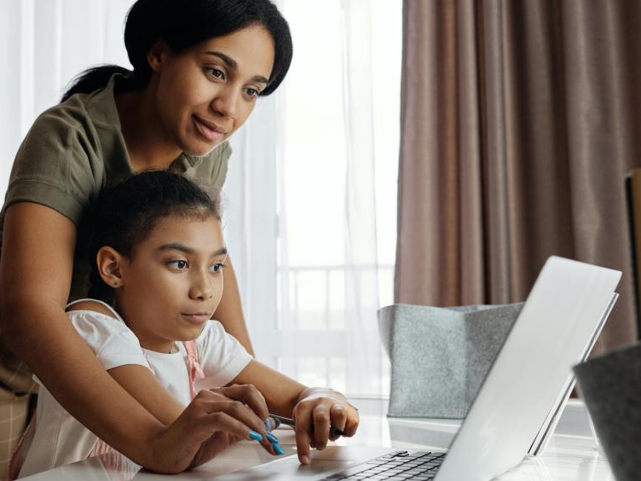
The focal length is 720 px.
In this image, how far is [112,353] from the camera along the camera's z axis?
78 cm

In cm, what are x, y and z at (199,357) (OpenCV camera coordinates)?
(-17, 17, 103)

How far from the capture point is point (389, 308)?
3.87 ft

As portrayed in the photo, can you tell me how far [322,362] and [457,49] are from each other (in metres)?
1.10

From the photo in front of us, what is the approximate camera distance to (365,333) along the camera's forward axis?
7.55ft

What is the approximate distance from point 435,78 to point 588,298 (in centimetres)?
192

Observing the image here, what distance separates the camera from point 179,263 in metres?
0.90

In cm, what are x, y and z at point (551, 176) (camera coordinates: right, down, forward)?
(70, -20, 220)

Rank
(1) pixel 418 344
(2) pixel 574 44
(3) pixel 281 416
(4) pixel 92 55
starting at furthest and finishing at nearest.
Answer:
(4) pixel 92 55 → (2) pixel 574 44 → (1) pixel 418 344 → (3) pixel 281 416

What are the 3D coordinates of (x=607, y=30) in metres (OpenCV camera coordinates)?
(0.84, -0.62, 2.14)

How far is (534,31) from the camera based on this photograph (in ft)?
7.26

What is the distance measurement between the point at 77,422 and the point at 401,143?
1661 millimetres

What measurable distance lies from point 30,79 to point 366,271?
1.48 m

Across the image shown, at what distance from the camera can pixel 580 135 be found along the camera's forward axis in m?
2.12

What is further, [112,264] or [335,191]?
[335,191]

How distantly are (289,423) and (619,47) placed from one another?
1.80 metres

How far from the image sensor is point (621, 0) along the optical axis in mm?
2165

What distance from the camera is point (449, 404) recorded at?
114cm

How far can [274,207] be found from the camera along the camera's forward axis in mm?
2413

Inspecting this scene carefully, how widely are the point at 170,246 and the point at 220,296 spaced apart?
0.39 ft

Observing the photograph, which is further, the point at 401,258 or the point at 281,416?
the point at 401,258

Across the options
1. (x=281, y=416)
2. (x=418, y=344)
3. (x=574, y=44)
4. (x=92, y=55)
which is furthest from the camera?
(x=92, y=55)

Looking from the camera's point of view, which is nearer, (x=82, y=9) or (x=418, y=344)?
(x=418, y=344)
